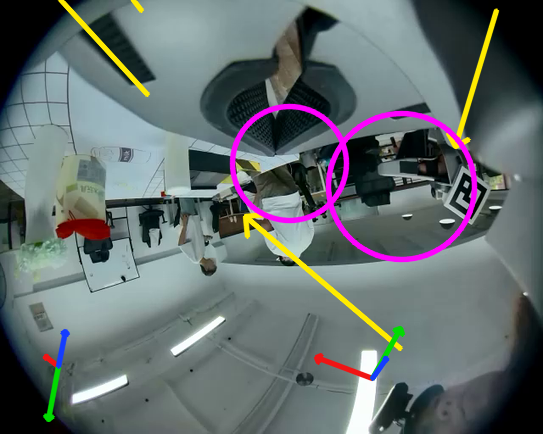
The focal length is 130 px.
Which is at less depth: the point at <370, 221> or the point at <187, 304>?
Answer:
The point at <187, 304>.
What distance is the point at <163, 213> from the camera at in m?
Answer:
2.53 m.
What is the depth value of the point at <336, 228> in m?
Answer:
4.63 m.
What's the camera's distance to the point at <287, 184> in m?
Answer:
1.18 m.
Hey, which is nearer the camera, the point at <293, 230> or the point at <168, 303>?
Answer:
The point at <293, 230>.
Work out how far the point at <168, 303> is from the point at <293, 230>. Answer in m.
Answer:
3.66 m.
